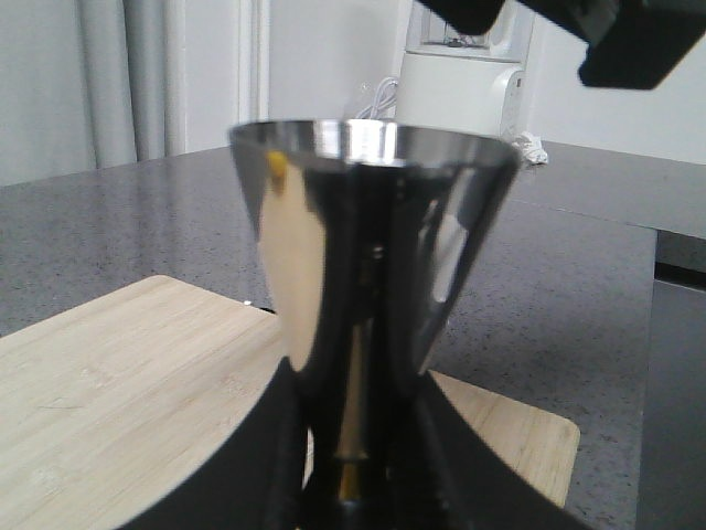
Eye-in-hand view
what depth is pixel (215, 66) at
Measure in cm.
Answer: About 81.7 cm from the camera.
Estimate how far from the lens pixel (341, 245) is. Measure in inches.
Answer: Its depth is about 2.6 in.
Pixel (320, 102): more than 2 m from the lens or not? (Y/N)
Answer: N
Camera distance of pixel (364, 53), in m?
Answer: The camera is 1.169 m from pixel (364, 53).
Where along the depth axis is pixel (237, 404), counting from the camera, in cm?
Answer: The camera is 25.0 cm from pixel (237, 404).
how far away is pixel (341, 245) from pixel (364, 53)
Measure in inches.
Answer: 46.3 in
